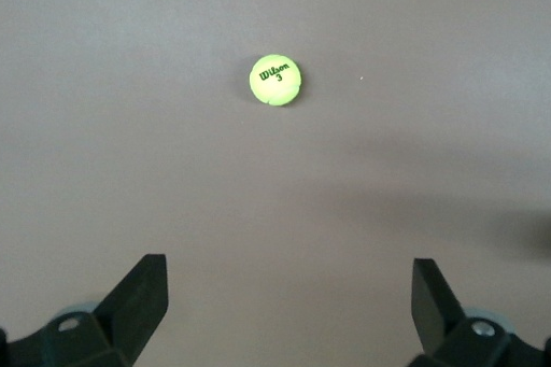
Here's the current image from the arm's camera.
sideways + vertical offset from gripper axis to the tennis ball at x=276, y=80 Left by 4.3 centimeters; up by 8.6 centimeters
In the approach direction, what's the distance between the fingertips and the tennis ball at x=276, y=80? 38.6 centimeters
